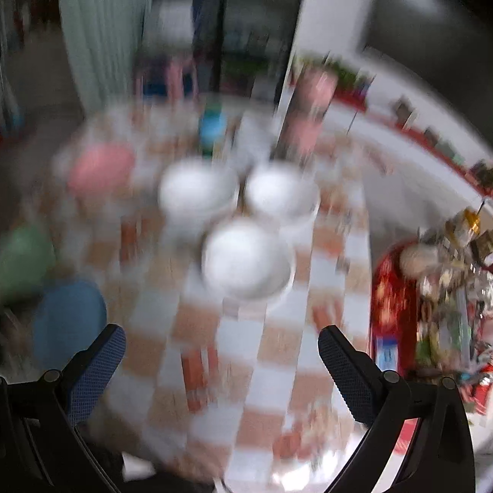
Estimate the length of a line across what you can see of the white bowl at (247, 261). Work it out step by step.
Real size ~ 12.6 cm
Opposite edges: (202, 252), (295, 270)
Size in pixels = sqrt((295 - 202)**2 + (270 - 252)**2) = 95 px
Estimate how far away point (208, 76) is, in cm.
126.4
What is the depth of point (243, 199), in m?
0.402
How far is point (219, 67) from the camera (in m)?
1.195
